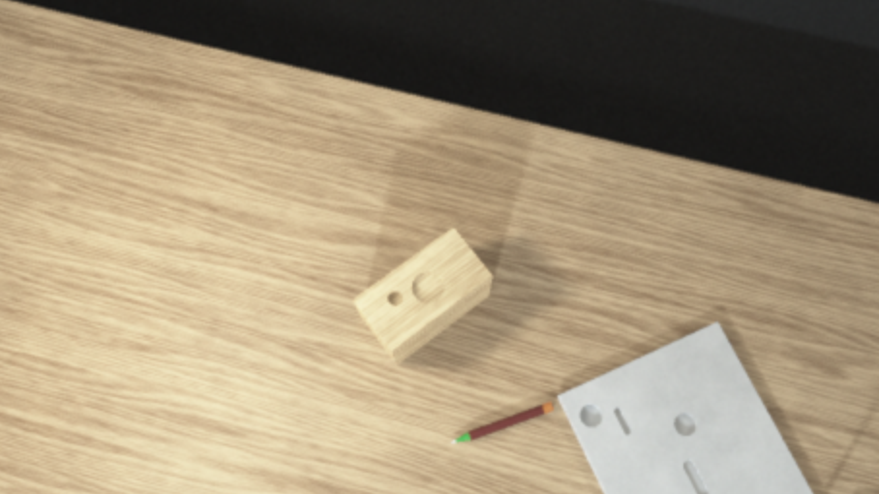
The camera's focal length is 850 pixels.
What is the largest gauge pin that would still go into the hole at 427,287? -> ~2.6cm
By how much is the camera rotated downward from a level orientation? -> ~74°
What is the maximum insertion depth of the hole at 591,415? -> ~0.7cm
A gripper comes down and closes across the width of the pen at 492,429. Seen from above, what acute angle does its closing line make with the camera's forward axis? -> ~19°
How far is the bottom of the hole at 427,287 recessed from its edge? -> ~0.4cm
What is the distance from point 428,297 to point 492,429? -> ~12.8cm
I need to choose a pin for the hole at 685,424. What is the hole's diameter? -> ~1.9cm
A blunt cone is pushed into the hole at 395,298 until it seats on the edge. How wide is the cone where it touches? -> ~1.3cm
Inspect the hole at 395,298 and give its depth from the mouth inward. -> ~0.7cm
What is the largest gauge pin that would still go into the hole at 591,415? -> ~1.9cm
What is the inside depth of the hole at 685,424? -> ~0.5cm
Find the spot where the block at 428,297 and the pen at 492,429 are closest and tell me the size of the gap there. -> ~8.1cm
